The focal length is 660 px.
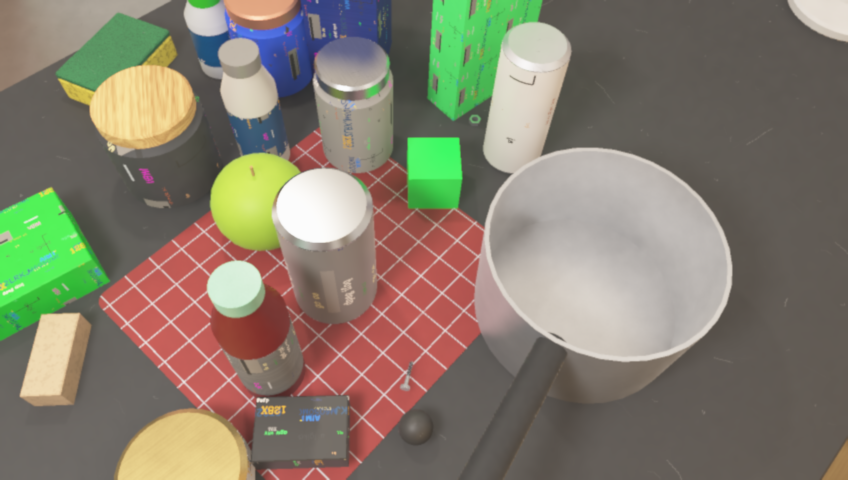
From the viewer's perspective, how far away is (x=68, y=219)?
1.696ft

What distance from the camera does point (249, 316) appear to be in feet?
1.26

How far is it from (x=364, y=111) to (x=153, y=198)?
0.19 m

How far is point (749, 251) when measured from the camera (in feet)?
1.87

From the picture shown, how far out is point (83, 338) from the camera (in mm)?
498

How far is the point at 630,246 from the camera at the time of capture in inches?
22.14

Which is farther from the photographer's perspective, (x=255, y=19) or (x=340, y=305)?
(x=255, y=19)

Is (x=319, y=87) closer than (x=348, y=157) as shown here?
Yes

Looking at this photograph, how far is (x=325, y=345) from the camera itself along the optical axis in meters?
0.51

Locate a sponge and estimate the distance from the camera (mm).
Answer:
[115, 55], 618 mm

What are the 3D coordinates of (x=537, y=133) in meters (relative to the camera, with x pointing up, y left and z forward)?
(0.090, -0.096, 0.556)

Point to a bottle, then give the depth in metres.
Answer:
(255,331), 0.394 metres

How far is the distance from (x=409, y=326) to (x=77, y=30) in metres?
1.52

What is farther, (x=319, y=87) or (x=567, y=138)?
(x=567, y=138)

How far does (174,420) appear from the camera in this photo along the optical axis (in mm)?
442

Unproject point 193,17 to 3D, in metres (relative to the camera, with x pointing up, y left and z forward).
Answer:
(0.200, 0.207, 0.594)

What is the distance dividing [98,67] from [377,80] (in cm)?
28.5

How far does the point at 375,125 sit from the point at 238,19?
15.2 centimetres

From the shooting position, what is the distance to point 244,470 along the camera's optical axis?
429 mm
